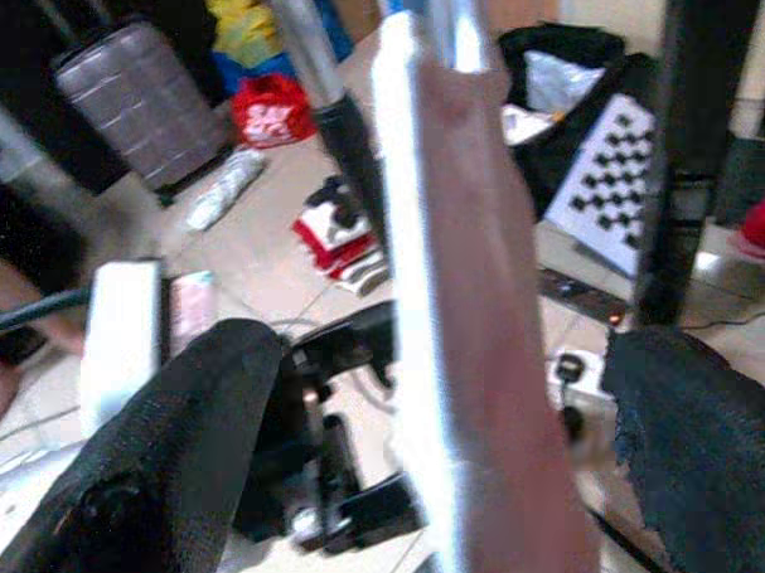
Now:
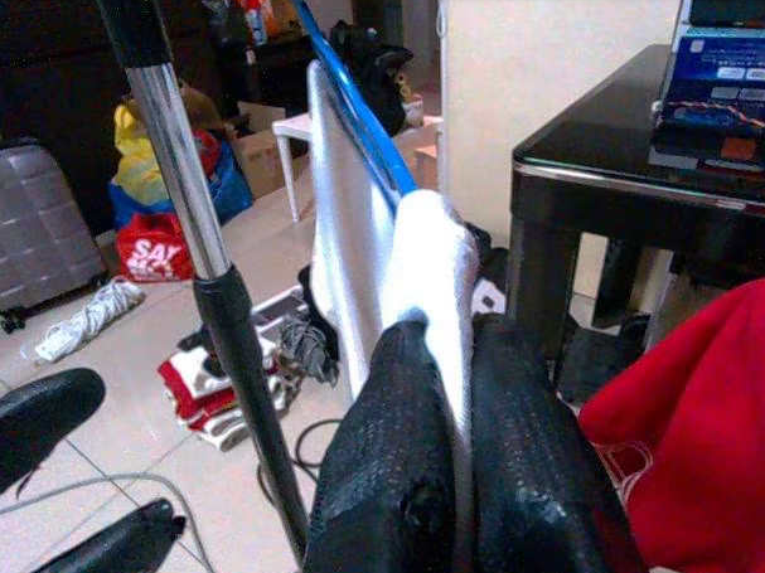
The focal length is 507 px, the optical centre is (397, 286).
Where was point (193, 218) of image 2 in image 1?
[296, 34]
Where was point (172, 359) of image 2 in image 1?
[302, 217]
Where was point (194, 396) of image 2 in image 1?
[328, 248]
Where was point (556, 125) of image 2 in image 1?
out of view
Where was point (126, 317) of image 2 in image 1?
[256, 183]
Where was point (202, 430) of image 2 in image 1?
[339, 278]
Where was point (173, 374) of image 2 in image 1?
[305, 230]
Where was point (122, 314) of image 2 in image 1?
[252, 180]
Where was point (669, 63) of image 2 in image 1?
out of view
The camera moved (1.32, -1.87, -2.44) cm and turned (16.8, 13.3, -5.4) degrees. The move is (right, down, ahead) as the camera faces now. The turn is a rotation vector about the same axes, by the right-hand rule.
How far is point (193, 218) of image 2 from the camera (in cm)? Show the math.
In image 1: (296, 34)
Lens distortion: small
With the camera's turn undone = (296, 34) rotated by (-16.8, -13.3, 5.4) degrees = (199, 177)
Parallax in y = 177 - 218 = -41 px
Pixels from centre = 177 - 286 = -109 px
Depth = (focal length * move down - pixels from centre * move ahead) / parallax = (507 * (-1.87) - (-109) * (-2.44)) / (-41) = (-948.09 - 265.96) / (-41) = -1214.05 / (-41) = 29.6 cm
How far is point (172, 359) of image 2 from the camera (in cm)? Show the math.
In image 1: (302, 217)
Lens distortion: small
With the camera's turn undone = (302, 217) rotated by (-16.8, -13.3, 5.4) degrees = (172, 352)
Parallax in y = 352 - 359 = -7 px, too small to triangulate
Estimated depth ≈ 120.1 cm
